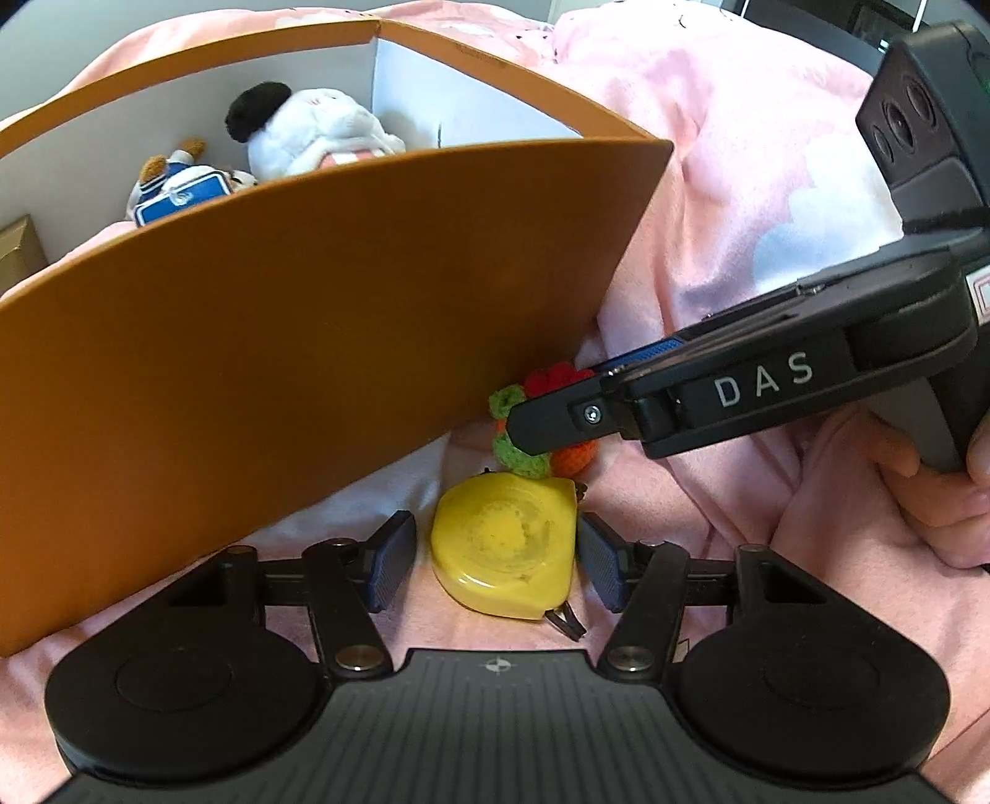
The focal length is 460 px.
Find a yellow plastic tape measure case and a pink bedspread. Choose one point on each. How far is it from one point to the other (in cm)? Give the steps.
Yellow plastic tape measure case: at (505, 548), depth ~ 14.1 cm
Pink bedspread: at (712, 217), depth ~ 17.9 cm
Difference in the image plane ~ 16.1 cm
Depth difference = 17.9 - 14.1 = 3.8 cm
Straight-line distance = sqrt(difference in the image plane**2 + depth difference**2) = sqrt(16.1**2 + 3.8**2) = 16.5 cm
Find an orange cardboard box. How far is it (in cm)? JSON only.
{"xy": [279, 322], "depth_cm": 8.9}
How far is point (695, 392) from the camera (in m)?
0.10
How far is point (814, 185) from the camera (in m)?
0.16
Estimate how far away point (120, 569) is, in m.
0.10
